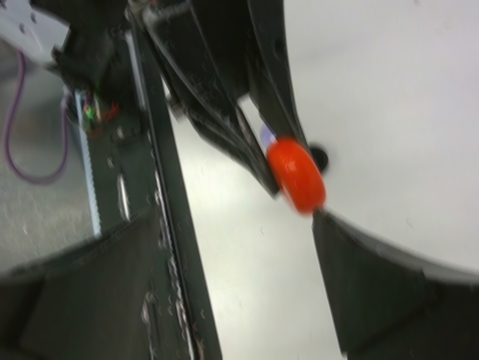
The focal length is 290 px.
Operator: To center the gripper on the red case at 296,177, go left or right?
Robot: right
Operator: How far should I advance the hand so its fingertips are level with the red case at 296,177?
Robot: 2.2 centimeters
